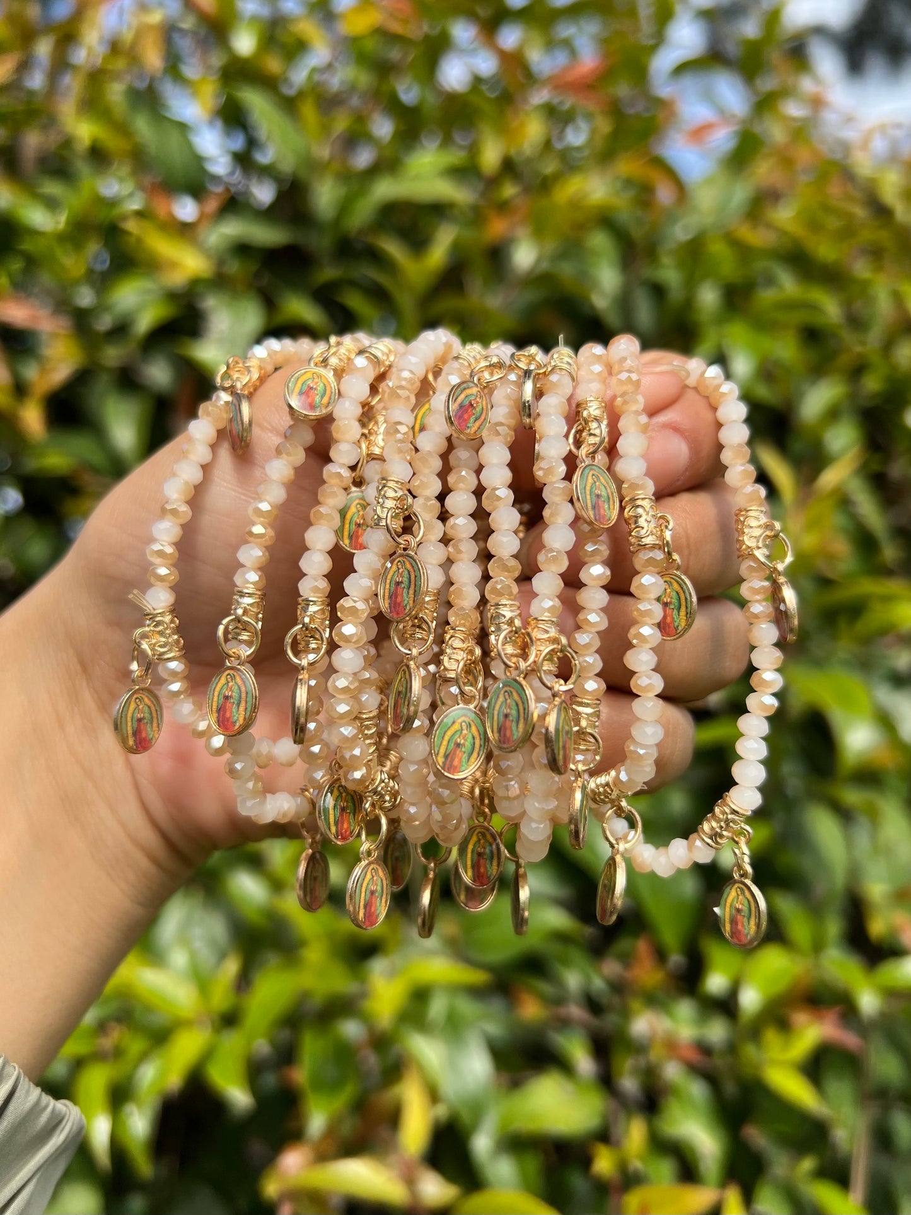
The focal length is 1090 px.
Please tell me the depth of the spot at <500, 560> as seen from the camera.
Around 15.1 cm.
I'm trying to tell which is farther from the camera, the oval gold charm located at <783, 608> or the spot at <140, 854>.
I think the spot at <140, 854>.
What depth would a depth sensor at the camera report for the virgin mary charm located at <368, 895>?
About 15.4 cm from the camera.
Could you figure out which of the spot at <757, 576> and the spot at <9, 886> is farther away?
The spot at <9, 886> is farther.
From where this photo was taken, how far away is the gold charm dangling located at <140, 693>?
Close to 15.9 cm.
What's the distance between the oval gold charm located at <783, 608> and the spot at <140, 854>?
Around 11.7 cm, point to point.
